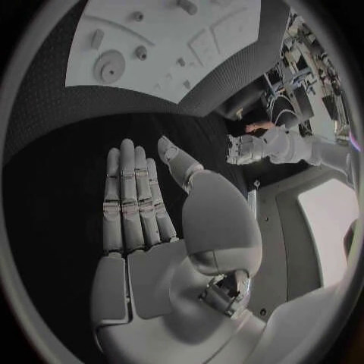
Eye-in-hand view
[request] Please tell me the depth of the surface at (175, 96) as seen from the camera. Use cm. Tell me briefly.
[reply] The surface at (175, 96) has a depth from the camera of 34.5 cm.
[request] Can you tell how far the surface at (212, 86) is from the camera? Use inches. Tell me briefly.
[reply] From the lens, the surface at (212, 86) is about 15.2 in away.
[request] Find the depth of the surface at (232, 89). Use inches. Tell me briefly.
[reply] Looking through the camera, the surface at (232, 89) is about 19.0 in away.
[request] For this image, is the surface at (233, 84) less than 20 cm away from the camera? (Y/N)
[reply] N
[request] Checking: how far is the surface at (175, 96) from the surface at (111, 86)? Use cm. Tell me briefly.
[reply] Taking depth into account, the surface at (175, 96) and the surface at (111, 86) are 24.6 cm apart.
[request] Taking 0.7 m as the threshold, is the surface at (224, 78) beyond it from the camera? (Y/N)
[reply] N
